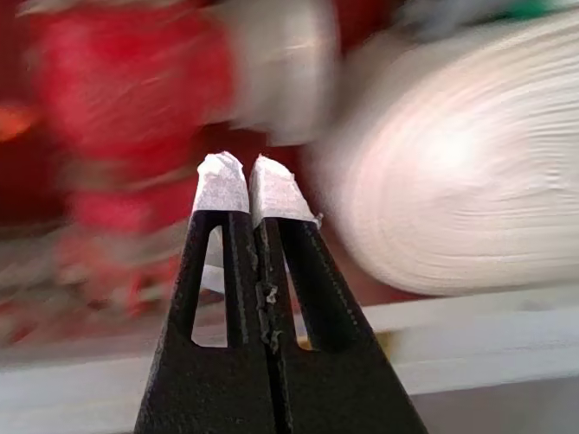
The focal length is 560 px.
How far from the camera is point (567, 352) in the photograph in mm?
433

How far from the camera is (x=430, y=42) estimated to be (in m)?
0.34

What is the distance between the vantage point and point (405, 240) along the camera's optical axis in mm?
386

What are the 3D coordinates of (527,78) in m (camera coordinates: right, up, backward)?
(0.134, 0.080, -0.341)

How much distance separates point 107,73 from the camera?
27.6cm

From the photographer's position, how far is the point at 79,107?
0.28 metres

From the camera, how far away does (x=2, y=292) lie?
37.9 cm

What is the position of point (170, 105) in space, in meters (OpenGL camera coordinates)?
(-0.065, 0.061, -0.296)

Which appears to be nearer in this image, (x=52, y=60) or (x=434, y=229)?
(x=52, y=60)

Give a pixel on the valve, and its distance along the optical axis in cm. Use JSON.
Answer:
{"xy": [136, 83], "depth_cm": 28.2}

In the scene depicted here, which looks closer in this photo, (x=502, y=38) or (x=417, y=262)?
(x=502, y=38)

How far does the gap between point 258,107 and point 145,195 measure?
8.6 cm

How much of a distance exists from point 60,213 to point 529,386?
1.257ft

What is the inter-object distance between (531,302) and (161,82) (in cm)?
28.4

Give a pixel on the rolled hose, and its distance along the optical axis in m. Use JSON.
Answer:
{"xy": [524, 143], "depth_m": 0.367}

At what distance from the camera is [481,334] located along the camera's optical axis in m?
0.40

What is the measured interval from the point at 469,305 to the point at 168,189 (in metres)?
0.21

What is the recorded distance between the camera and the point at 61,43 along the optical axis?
0.27 m

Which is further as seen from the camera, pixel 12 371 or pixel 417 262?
pixel 417 262
